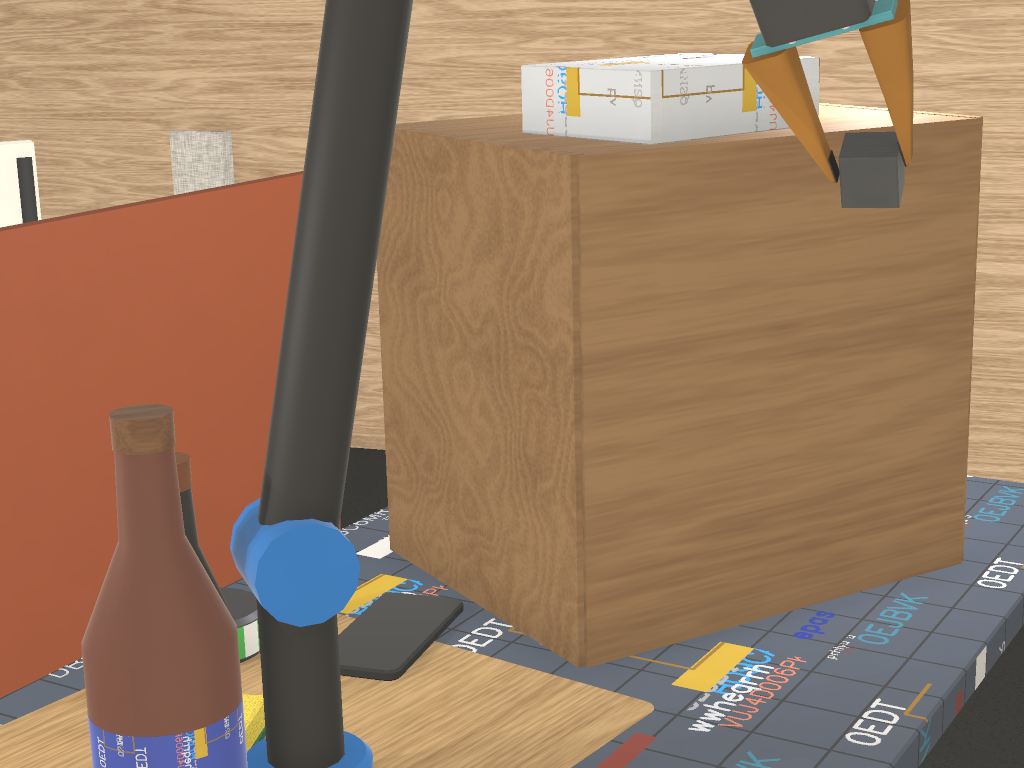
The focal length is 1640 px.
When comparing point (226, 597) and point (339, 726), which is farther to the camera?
point (226, 597)

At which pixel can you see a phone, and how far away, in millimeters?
(394, 634), 1257 millimeters

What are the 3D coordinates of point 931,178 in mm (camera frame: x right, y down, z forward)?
(331, -162, 1289)

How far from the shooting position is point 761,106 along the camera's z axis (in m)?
1.235

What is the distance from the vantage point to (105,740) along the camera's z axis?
31.19 inches

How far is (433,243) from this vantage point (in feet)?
4.289

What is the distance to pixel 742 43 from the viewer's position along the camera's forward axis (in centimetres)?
347.0

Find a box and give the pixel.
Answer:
(651, 98)

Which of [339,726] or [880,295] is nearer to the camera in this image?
[339,726]

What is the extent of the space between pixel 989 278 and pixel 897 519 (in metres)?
2.207

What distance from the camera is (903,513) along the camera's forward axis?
4.424ft

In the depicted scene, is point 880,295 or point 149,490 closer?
point 149,490

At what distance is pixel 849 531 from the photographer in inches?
51.98

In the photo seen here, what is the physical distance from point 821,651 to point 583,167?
0.408 m

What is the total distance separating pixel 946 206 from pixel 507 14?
244.4 cm

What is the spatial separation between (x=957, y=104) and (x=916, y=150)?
2.201m

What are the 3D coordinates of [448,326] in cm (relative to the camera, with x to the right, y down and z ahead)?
(-5.1, -4.6, 130.6)

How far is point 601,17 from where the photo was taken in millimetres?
3556

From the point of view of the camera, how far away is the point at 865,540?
133.2cm
